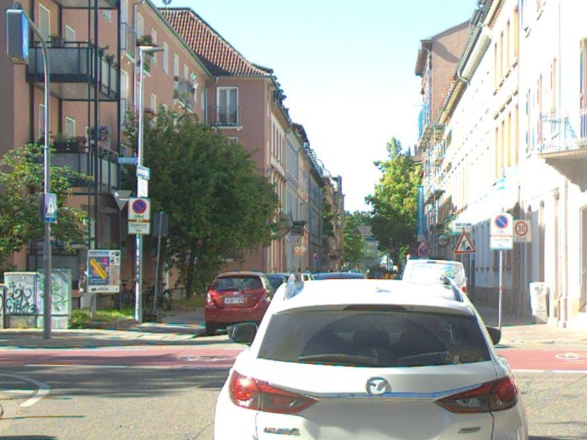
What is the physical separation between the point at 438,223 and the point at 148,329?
44.3 meters

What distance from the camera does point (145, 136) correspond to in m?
43.2

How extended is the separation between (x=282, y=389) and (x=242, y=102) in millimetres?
62770

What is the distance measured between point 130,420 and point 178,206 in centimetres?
2966

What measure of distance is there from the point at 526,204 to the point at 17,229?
1716 centimetres

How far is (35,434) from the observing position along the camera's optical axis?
35.0 feet

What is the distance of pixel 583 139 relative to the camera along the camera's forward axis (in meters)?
28.0

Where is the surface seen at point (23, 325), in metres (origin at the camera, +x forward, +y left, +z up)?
(28.40, 6.49, -2.45)

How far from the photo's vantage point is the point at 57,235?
2991 centimetres

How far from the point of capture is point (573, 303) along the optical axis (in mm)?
28566

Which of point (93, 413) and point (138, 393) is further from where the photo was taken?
point (138, 393)

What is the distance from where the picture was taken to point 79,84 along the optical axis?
33.5 meters

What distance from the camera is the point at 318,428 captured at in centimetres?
576

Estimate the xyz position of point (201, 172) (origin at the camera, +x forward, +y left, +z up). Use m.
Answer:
(42.97, 3.37, 1.66)

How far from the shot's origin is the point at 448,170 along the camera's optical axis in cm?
7447

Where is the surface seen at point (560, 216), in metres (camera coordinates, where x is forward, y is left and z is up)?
(31.40, -7.50, 0.09)

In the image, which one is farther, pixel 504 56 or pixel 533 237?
pixel 504 56

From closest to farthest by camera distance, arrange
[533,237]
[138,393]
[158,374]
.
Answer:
[138,393] < [158,374] < [533,237]

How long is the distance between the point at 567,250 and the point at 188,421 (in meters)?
19.4

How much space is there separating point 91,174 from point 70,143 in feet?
3.44

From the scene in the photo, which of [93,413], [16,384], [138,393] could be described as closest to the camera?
[93,413]

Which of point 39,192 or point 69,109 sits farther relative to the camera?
point 69,109

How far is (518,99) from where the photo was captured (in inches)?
1569
